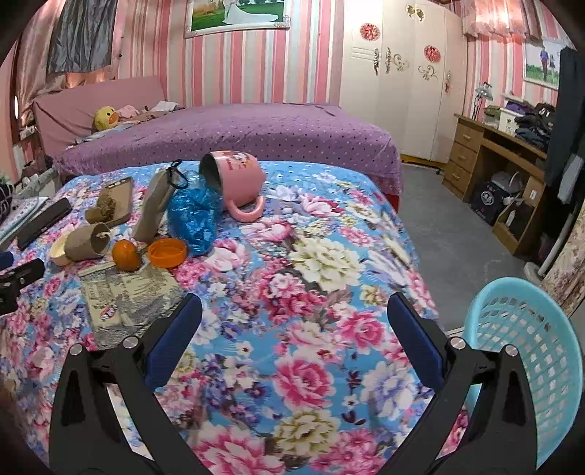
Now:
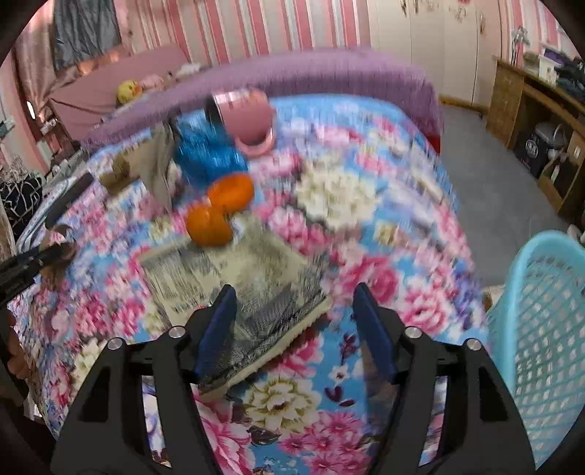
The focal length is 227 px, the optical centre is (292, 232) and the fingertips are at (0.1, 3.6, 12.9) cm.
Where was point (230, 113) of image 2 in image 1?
[229, 176]
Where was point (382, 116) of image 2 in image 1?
[357, 189]
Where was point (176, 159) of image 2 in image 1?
[168, 211]
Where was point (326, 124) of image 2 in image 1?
[309, 194]
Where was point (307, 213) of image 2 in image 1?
[304, 279]
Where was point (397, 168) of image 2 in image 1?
[373, 241]
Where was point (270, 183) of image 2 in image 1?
[265, 249]
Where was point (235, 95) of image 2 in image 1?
[234, 159]
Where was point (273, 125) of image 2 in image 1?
[261, 191]
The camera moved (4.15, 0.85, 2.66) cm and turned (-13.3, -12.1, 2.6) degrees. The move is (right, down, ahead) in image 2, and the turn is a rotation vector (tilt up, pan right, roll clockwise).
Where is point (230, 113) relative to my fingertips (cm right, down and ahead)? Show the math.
Match in image 1: (229, 176)
Lens distortion: too large to triangulate
Depth ≈ 20.9 cm
Right of the camera ≈ -6.5 cm
Down from the camera ≈ -12.6 cm
Offset = (right, down, depth) - fingertips = (-6.5, -12.6, 20.9) - (0.1, 3.6, 12.9) = (-6.6, -16.2, 8.0) cm
Between the fingers? no
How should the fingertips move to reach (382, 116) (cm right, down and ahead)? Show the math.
Match in image 1: (357, 189)
Lens distortion: too large to triangulate
Depth ≈ 25.8 cm
Right of the camera ≈ 12.2 cm
Down from the camera ≈ -15.6 cm
Offset = (right, down, depth) - fingertips = (12.2, -15.6, 25.8) - (0.1, 3.6, 12.9) = (12.1, -19.2, 12.9) cm
Between the fingers? no
